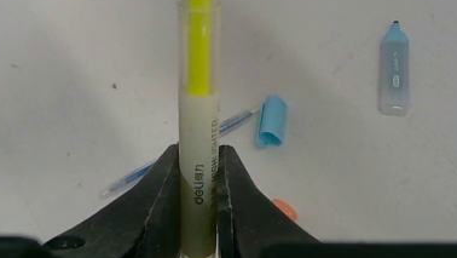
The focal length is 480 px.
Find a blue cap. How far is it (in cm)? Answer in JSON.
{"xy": [271, 135], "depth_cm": 39.7}
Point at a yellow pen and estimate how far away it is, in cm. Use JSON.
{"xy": [198, 10], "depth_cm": 10.3}
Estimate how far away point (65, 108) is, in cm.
45.6
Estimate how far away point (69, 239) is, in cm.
7.6
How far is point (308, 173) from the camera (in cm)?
38.8
